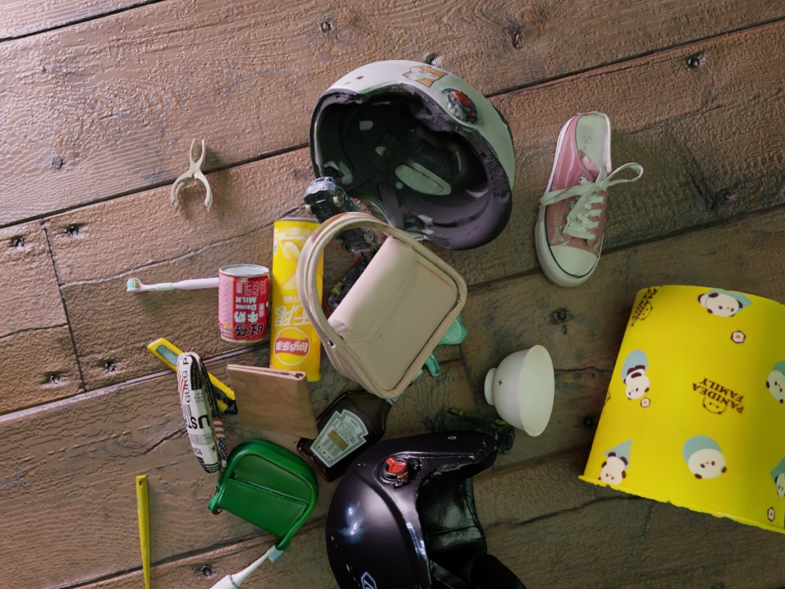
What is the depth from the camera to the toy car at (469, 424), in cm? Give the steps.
Edge pixels: (437, 414), (514, 441)
Physical size across the line of sight ≈ 11.0 cm
Size in the image = √((514 − 437)² + (441 − 414)²) = 82 px
Focal length ≈ 750 px
Depth = focal length × physical size ÷ size in the image = 750 × 11.0 ÷ 82 = 100.6 cm
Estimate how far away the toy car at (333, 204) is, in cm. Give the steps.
Edge pixels: (310, 182), (371, 251)
Physical size across the line of sight ≈ 11.9 cm
Size in the image = √((371 − 310)² + (251 − 182)²) = 92 px
Depth = focal length × physical size ÷ size in the image = 750 × 11.9 ÷ 92 = 97.0 cm
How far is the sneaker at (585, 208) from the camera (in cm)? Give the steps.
Edge pixels: (610, 120), (539, 263)
Physical size across the line of sight ≈ 21.1 cm
Size in the image = √((610 − 539)² + (263 − 120)²) = 160 px
Depth = focal length × physical size ÷ size in the image = 750 × 21.1 ÷ 160 = 98.9 cm
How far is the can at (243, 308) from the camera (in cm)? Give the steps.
Edge pixels: (243, 264), (243, 343)
Physical size across the line of sight ≈ 10.5 cm
Size in the image = 343 − 264 = 79 px
Depth = focal length × physical size ÷ size in the image = 750 × 10.5 ÷ 79 = 99.7 cm
